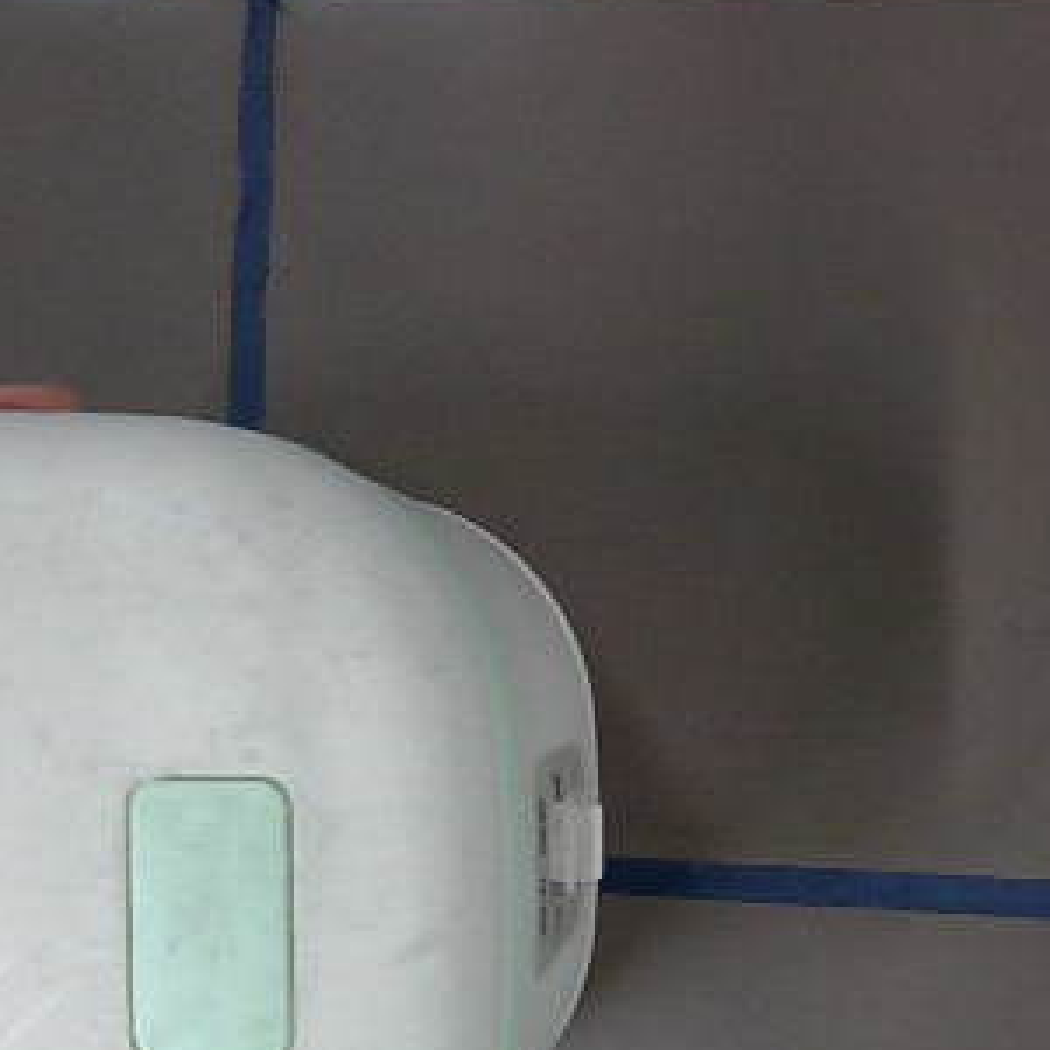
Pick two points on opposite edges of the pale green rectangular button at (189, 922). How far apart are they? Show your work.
Real size ≈ 2.5 cm
Endpoints: (131, 922), (288, 922)
Size in the image = 288 - 131 = 157 px
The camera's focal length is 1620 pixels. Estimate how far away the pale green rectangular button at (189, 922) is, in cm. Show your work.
Depth = focal length · real size / size in the image = 1620 · 2.5 / 157 = 25.8 cm
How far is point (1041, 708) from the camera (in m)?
0.42
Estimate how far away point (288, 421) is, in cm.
44.2
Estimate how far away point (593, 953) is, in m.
0.41
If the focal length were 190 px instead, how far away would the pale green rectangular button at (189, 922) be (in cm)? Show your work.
Depth = focal length · real size / size in the image = 190 · 2.5 / 157 = 3.0 cm
